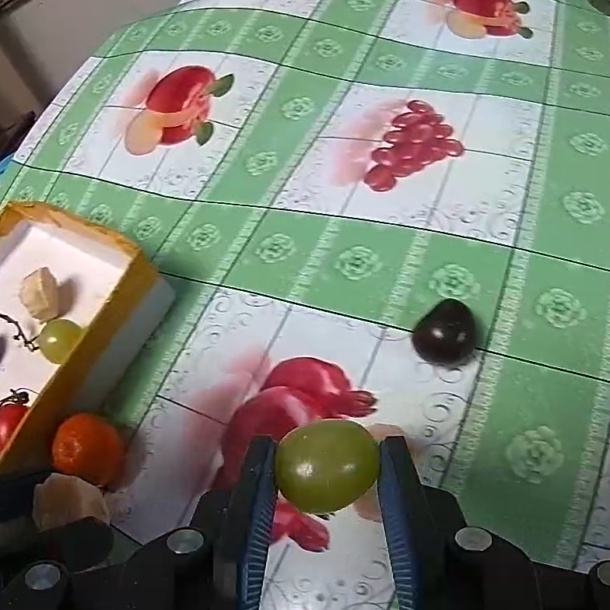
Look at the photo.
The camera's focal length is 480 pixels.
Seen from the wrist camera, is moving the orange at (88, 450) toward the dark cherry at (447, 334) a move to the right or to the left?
right

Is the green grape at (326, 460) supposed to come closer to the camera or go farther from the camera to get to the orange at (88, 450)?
farther

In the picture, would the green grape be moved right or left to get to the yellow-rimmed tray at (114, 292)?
left

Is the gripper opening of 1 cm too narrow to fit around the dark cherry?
Yes

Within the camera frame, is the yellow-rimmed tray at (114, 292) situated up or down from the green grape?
up

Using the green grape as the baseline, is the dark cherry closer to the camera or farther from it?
farther

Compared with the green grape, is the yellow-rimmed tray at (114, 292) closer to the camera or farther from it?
farther

